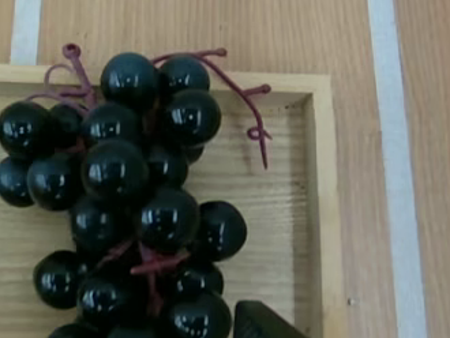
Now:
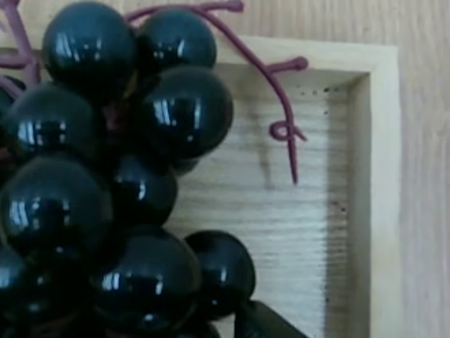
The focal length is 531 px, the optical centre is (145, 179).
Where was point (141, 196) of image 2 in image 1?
[165, 170]
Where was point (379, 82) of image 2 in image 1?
[319, 99]
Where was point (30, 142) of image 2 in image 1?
[98, 135]
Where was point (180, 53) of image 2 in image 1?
[187, 82]
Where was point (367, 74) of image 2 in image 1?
[311, 94]
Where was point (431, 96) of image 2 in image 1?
[362, 110]
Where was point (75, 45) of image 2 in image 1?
[122, 79]
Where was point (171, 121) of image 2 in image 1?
[182, 121]
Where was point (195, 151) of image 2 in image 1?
[198, 140]
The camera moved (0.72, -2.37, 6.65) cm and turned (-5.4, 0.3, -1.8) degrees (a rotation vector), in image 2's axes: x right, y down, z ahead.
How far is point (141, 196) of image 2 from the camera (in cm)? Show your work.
In image 1: (165, 170)
Lens distortion: small
Without the rotation = (165, 170) rotated by (5.4, -0.3, 1.8) degrees = (163, 120)
Disparity in y = 120 - 196 = -76 px
Pixels from centre = 120 - 179 = -59 px
Depth = (focal length * move down - pixels from centre * move ahead) / disparity = (531 * (-2.37) - (-59) * 6.65) / (-76) = (-1258.47 - (-392.35)) / (-76) = -866.12 / (-76) = 11.4 cm
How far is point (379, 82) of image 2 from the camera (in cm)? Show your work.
In image 1: (319, 99)
Lens distortion: small
Without the rotation = (319, 99) rotated by (5.4, -0.3, 1.8) degrees = (322, 53)
Disparity in x = 322 - 379 = -57 px
Pixels from centre = 322 - 145 = 177 px
Depth = (focal length * move right - pixels from centre * move ahead) / disparity = (531 * 0.72 - 177 * 6.65) / (-57) = (382.32 - 1177.05) / (-57) = -794.73 / (-57) = 13.9 cm
